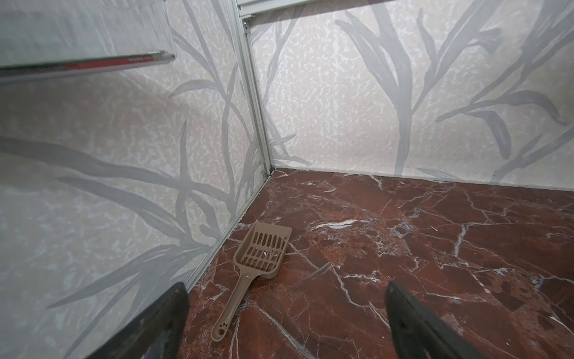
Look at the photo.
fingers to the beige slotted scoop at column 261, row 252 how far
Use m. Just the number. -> 0.31
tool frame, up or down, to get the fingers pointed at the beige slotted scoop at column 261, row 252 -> down
